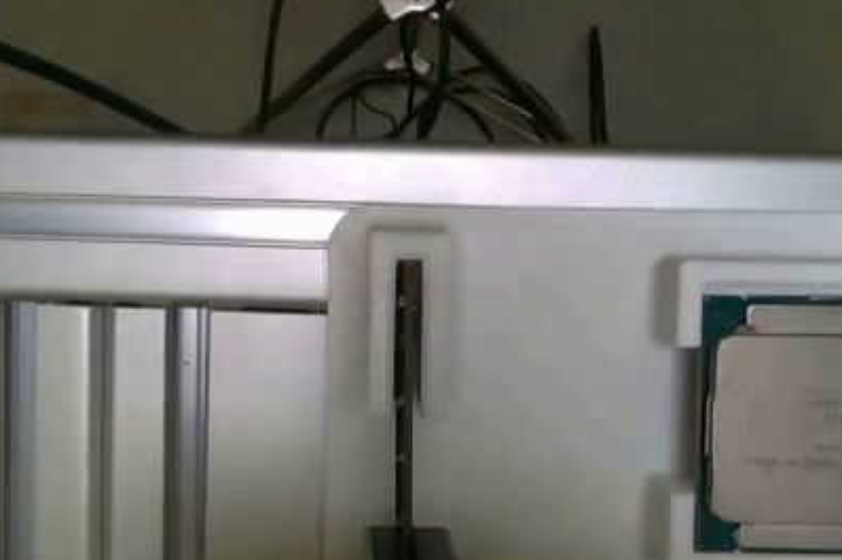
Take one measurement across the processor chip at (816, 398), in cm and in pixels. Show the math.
True size ≈ 5.2 cm
Opposite edges: (813, 550), (818, 299)
Size in pixels = √((818 − 813)² + (550 − 299)²) = 251 px
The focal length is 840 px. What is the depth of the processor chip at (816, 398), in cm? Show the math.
Distance from the camera = focal length × true size ÷ size in pixels = 840 × 5.2 ÷ 251 = 17.4 cm
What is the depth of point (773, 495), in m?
0.167
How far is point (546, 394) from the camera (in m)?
0.181
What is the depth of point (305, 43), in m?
1.022
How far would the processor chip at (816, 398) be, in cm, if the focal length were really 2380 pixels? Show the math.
Distance from the camera = focal length × true size ÷ size in pixels = 2380 × 5.2 ÷ 251 = 49.3 cm
